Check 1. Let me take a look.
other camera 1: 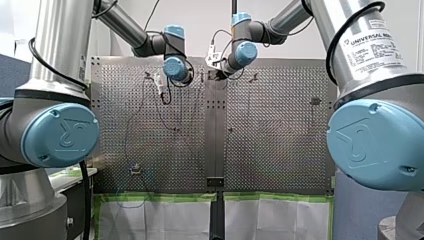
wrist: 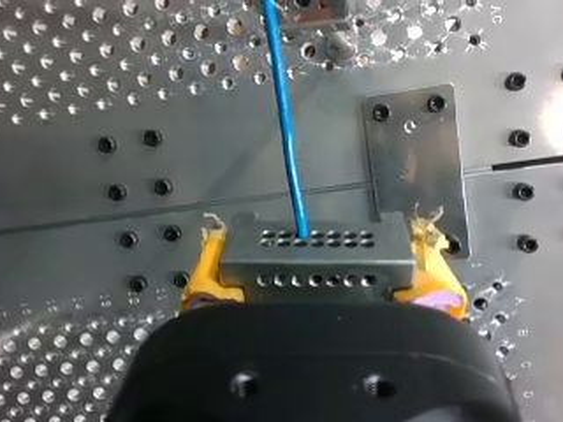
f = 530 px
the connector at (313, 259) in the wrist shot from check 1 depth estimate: 12 centimetres
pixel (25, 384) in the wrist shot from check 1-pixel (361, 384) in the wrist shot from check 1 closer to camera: pixel (361, 384) in the wrist shot from check 1
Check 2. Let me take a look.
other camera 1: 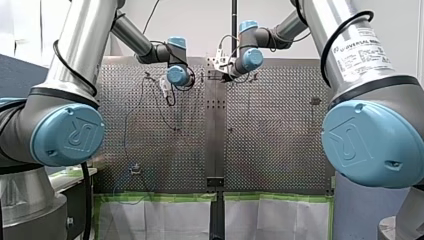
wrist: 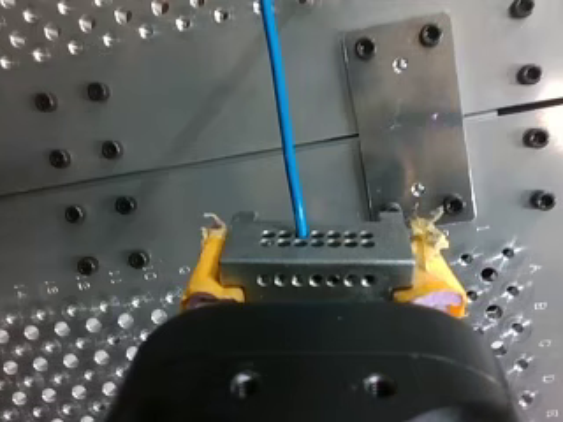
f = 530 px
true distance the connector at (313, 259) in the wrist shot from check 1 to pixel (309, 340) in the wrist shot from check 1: 4 centimetres
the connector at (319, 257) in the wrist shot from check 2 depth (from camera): 12 centimetres
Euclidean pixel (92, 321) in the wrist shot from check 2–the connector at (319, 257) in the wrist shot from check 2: 23 centimetres
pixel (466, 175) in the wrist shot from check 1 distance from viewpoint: 30 centimetres
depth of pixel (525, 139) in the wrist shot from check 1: 29 centimetres
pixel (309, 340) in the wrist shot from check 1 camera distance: 8 centimetres
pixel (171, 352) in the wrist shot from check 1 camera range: 8 centimetres
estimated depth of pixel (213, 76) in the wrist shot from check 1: 32 centimetres
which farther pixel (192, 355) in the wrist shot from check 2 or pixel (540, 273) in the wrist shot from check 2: pixel (540, 273) in the wrist shot from check 2
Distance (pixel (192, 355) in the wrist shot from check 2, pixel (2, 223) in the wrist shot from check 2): 28 centimetres
